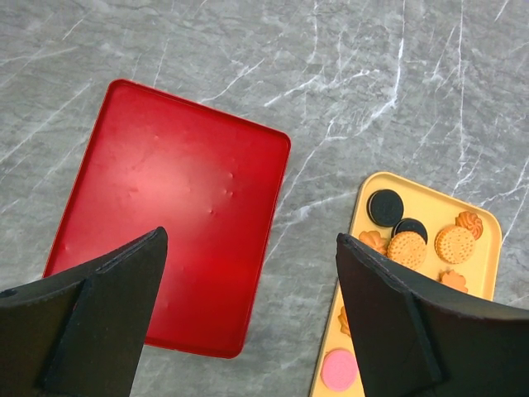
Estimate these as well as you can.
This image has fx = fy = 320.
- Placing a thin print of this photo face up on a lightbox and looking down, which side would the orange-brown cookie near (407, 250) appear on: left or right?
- Right
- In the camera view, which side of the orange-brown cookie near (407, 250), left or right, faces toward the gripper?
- Left
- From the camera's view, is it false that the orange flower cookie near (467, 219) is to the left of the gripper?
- Yes
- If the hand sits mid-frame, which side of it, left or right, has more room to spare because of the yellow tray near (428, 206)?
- Left
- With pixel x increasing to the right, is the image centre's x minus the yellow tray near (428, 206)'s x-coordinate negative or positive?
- Negative
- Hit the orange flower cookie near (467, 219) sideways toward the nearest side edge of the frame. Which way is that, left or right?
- Right
